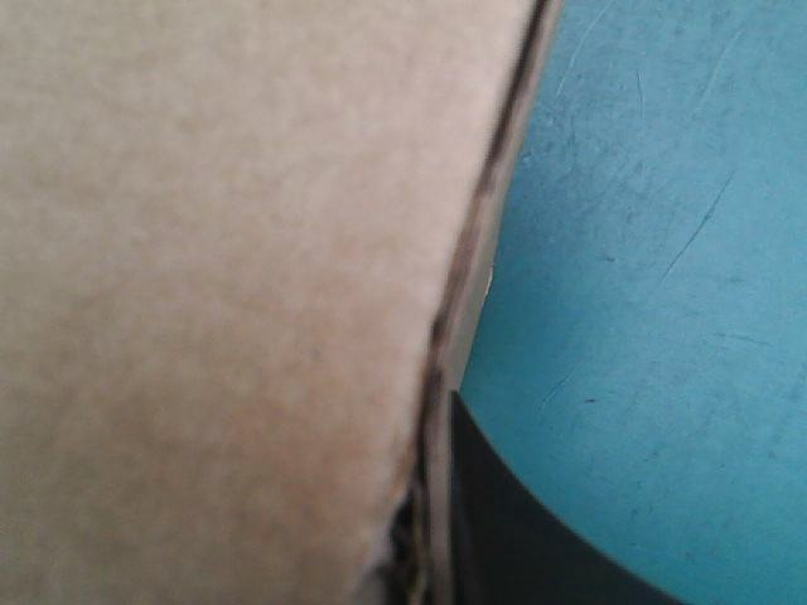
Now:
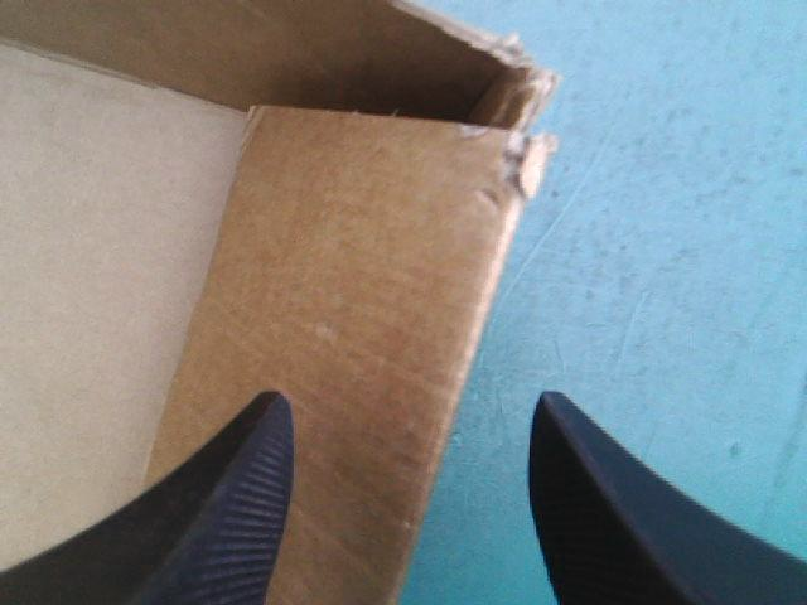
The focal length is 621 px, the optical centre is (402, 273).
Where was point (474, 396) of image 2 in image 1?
[549, 122]
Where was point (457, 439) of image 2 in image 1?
[525, 159]
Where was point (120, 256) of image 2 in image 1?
out of view
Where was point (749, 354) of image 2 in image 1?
out of view
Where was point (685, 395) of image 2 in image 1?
[769, 140]
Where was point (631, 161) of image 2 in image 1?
out of view
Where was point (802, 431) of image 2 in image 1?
out of view
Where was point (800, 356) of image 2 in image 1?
out of view
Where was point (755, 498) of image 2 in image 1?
out of view
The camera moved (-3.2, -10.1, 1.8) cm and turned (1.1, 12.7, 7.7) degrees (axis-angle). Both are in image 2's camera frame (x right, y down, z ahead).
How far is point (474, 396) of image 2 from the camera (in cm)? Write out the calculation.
Same point in image 1: (549, 122)
Lens distortion: small
Without the rotation = (549, 122) rotated by (-1.1, -12.7, -7.7) degrees = (389, 129)
Parallax in y = 129 - 396 = -267 px
Pixels from centre = 129 - 273 = -144 px
Depth = (focal length · move down - pixels from centre · move ahead) / parallax = (621 · (-10.1) - (-144) · 1.8) / (-267) = (-6272.1 - (-259.2)) / (-267) = -6012.9 / (-267) = 22.5 cm
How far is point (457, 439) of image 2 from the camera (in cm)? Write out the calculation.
Same point in image 1: (525, 159)
Lens distortion: small
Without the rotation = (525, 159) rotated by (-1.1, -12.7, -7.7) degrees = (371, 167)
Parallax in y = 167 - 439 = -272 px
Pixels from centre = 167 - 273 = -106 px
Depth = (focal length · move down - pixels from centre · move ahead) / parallax = (621 · (-10.1) - (-106) · 1.8) / (-272) = (-6272.1 - (-190.8)) / (-272) = -6081.3 / (-272) = 22.4 cm
